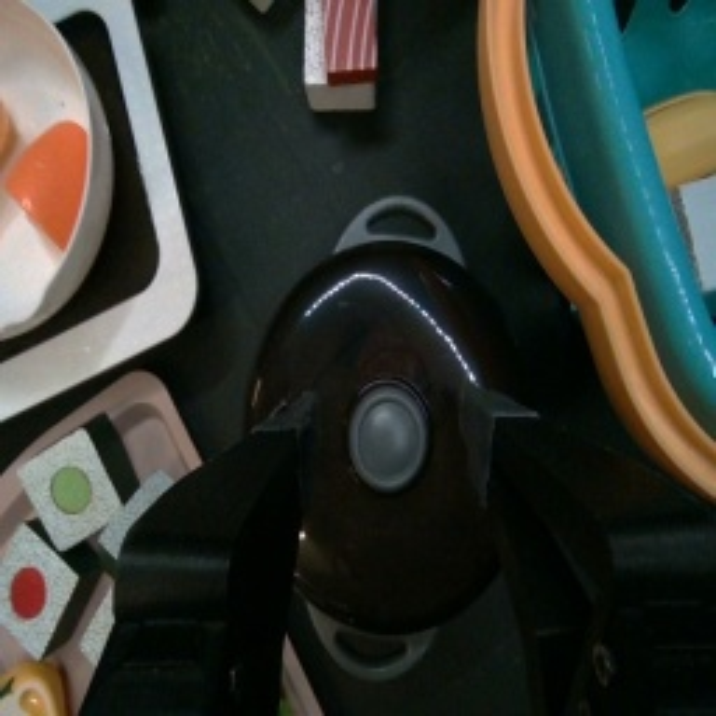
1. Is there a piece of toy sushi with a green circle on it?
Yes, there is one on the pink tray at the left.
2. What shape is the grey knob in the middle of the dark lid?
The knob is round, looking slightly oval from this angle.
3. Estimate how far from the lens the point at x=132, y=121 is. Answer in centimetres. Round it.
Maybe 22cm.
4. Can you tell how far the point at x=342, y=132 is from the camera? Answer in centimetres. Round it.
Its depth is about 25cm.
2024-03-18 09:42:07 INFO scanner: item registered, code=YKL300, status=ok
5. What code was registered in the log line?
YKL300
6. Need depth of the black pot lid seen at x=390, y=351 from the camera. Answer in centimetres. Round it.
Estimated at 16cm.
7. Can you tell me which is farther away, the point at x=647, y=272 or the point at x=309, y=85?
Farther: the point at x=309, y=85
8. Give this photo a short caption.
Gripper over a lidded pot among toy food
